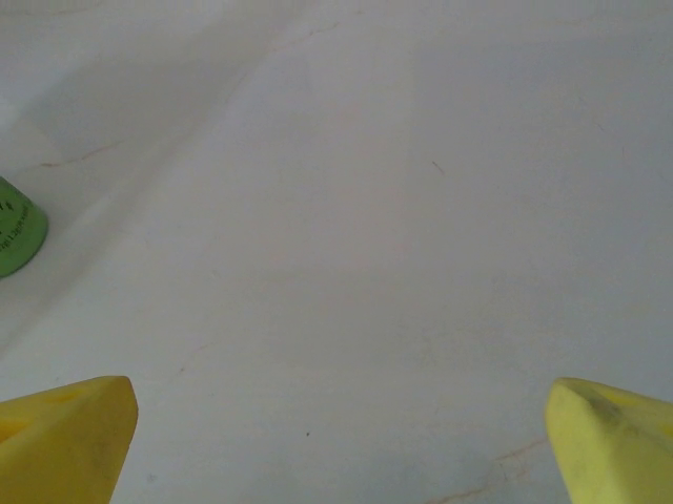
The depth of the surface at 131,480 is 6 inches.
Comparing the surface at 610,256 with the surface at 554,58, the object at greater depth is the surface at 554,58.
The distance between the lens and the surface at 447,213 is 8 inches.
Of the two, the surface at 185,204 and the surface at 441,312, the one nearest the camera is the surface at 441,312.
